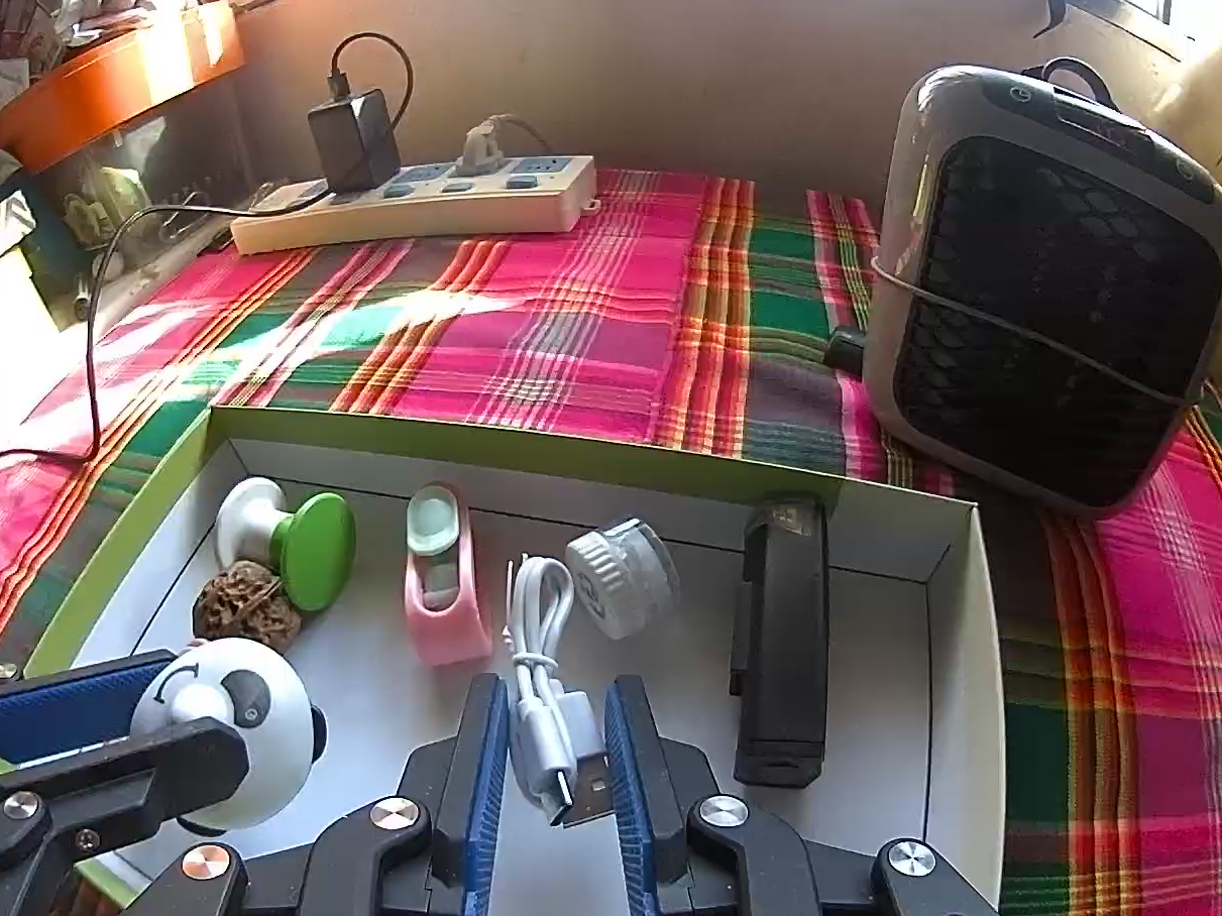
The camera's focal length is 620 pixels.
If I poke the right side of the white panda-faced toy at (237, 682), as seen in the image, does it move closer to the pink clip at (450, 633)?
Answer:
no
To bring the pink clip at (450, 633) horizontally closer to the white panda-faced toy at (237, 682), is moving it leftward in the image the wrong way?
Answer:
no
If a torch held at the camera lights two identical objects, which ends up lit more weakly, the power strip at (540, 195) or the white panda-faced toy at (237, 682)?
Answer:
the power strip
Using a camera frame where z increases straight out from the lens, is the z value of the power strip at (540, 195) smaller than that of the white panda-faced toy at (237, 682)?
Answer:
no
